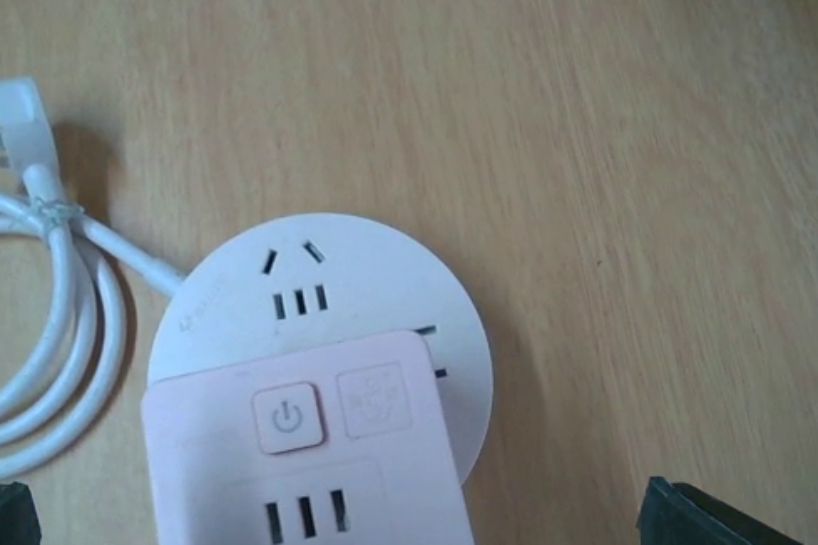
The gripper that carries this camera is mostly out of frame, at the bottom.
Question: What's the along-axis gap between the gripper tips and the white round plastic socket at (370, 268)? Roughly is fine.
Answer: The approach-axis offset between the TCP and the white round plastic socket at (370, 268) is 0.11 m.

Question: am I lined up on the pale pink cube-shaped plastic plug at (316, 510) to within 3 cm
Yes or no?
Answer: yes

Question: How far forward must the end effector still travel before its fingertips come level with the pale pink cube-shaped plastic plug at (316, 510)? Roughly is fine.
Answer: Only counting the approach direction, the pale pink cube-shaped plastic plug at (316, 510) is forward of the fingertip plane by 0.02 m.

